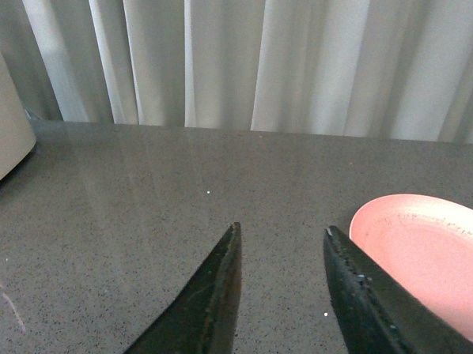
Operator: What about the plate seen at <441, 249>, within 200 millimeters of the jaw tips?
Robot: Nope.
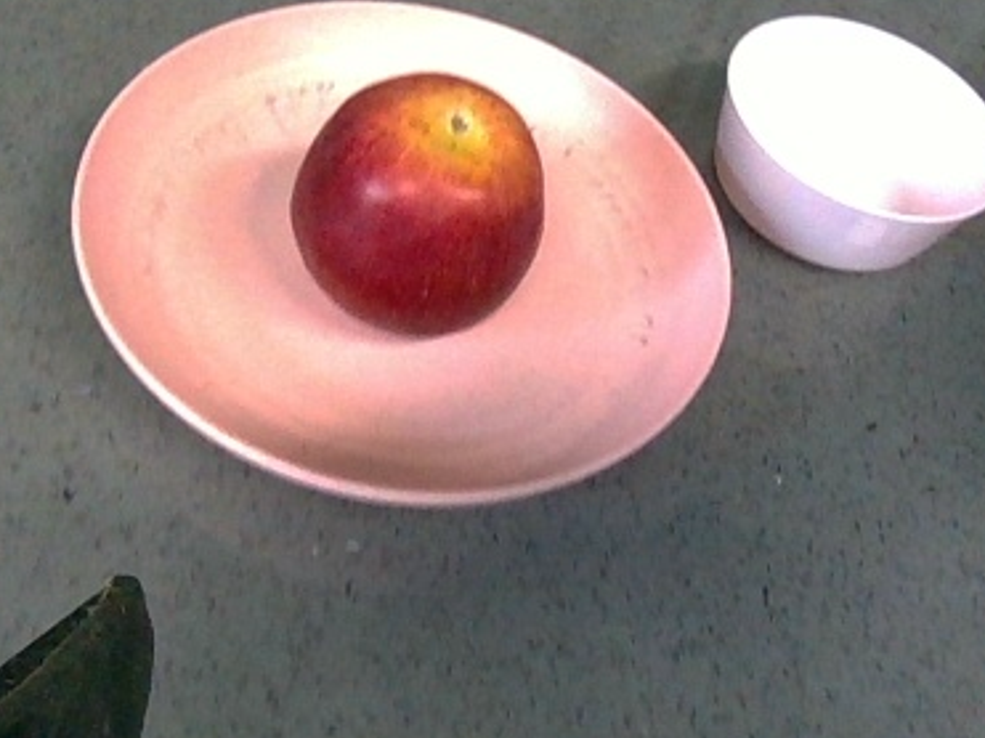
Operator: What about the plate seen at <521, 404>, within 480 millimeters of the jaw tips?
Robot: Yep.
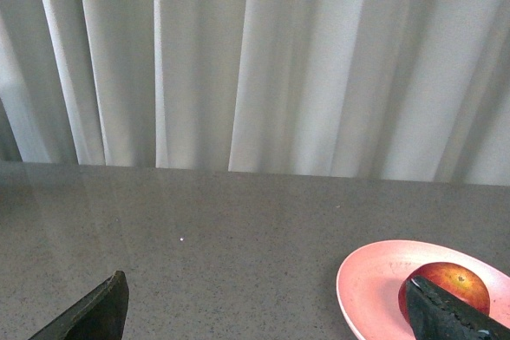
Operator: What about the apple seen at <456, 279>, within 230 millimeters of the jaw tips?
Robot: Nope.
